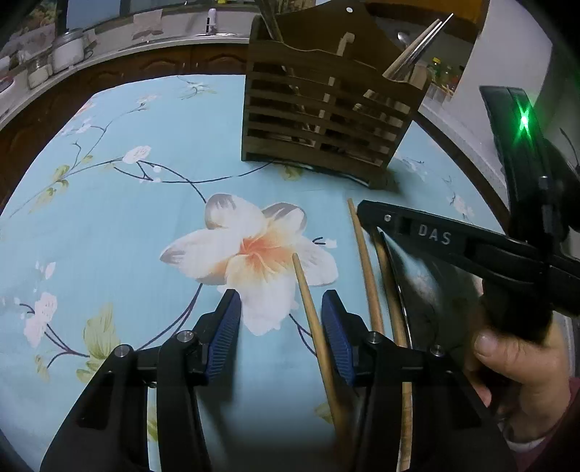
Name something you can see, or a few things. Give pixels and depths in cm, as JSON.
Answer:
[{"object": "slatted wooden utensil holder", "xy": [327, 109], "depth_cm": 15.8}, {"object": "single chopstick", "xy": [312, 320], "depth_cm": 12.4}, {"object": "metal utensil", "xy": [405, 309], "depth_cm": 13.8}]

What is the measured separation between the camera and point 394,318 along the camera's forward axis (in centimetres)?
13.1

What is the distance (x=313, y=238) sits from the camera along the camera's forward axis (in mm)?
161

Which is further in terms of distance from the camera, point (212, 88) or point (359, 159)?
point (212, 88)

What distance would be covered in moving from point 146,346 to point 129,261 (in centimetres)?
5.7

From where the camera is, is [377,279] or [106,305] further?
[377,279]

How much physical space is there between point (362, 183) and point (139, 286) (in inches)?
8.49

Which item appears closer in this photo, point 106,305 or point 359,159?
point 106,305

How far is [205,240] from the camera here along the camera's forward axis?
14.5cm

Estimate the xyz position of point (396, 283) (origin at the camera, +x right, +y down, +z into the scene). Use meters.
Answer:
(0.088, 0.034, 0.150)

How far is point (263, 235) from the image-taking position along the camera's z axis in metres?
0.16

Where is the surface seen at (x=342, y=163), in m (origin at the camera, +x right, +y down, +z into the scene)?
(0.060, -0.071, 0.200)

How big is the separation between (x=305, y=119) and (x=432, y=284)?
177mm

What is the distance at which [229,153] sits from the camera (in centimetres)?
20.7

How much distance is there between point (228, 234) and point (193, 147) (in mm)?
117

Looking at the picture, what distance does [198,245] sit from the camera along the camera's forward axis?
141mm

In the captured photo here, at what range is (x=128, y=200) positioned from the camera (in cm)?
15.1

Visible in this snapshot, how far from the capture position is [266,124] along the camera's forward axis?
17.5 cm
